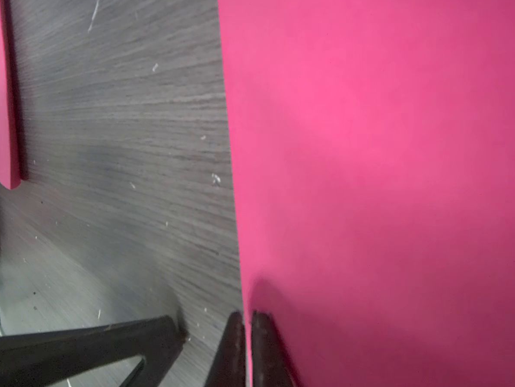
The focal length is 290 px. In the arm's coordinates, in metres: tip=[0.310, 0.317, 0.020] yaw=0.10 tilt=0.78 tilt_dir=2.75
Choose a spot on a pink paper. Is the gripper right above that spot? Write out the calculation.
Pink paper: at (453, 45)
Where the gripper would land: (258, 326)
Error right in the picture ≈ 0.048 m
Error up in the picture ≈ 0.077 m
Picture right, in the arm's axes = (cos(yaw), sin(yaw)) = (cos(0.10), sin(0.10)) = (0.995, 0.100)
Picture up, in the arm's axes = (-sin(yaw), cos(yaw)) = (-0.100, 0.995)
Move = error right × picture right + error up × picture up = 0.048 × (0.995, 0.100) + 0.077 × (-0.100, 0.995) = (0.040, 0.081) m
New position = tip + move = (0.310, 0.317) + (0.040, 0.081) = (0.350, 0.398) m
Distance to move = √(0.040² + 0.081²) = 0.090 m
Lined up (within 0.02 m)? 0.090 ≥ 0.02, so no
